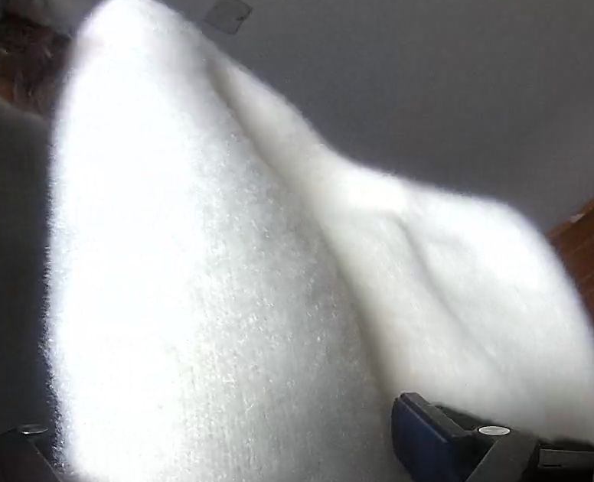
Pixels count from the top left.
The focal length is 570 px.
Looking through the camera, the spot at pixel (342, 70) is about 1.48 metres away.
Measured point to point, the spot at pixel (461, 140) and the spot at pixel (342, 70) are 0.51 metres apart.
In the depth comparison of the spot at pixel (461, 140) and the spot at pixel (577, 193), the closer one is the spot at pixel (461, 140).
